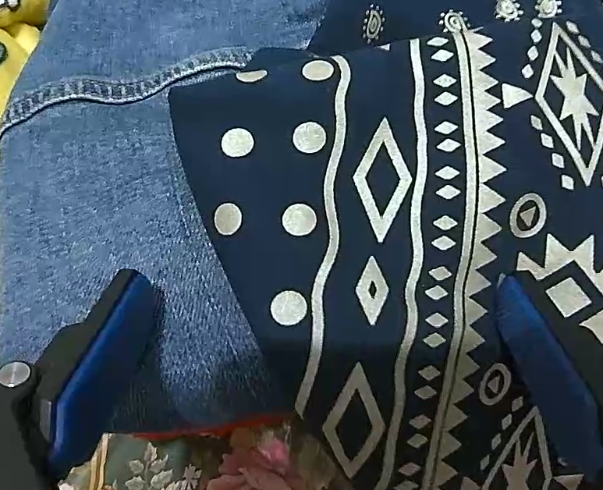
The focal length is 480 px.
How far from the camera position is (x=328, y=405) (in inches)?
4.13

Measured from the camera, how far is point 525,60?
112 mm

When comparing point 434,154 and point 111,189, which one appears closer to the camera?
point 434,154

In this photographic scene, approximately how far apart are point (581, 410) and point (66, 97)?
181mm

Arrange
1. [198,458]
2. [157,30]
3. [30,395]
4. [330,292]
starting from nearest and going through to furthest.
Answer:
1. [30,395]
2. [330,292]
3. [157,30]
4. [198,458]

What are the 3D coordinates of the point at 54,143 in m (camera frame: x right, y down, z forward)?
(-0.086, -0.032, 0.148)

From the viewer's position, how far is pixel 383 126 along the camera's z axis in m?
0.11

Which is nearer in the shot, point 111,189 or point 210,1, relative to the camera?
point 111,189

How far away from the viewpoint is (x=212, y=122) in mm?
116

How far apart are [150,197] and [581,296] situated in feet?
0.39

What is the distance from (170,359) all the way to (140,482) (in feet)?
0.44

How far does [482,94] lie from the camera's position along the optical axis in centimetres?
11.2

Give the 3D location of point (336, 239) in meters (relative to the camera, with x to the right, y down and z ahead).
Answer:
(0.008, -0.001, 0.109)

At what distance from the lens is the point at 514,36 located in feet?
0.37

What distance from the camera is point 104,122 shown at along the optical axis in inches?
5.93

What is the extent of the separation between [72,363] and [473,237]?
9.0 cm

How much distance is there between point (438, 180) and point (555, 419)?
0.06 m

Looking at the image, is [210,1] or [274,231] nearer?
[274,231]

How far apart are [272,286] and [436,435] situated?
0.176ft

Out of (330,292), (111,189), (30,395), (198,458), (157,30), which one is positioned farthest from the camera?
(198,458)

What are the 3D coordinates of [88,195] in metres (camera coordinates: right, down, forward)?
(-0.066, -0.013, 0.137)

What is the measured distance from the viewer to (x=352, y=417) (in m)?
0.10

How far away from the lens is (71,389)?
0.07 m
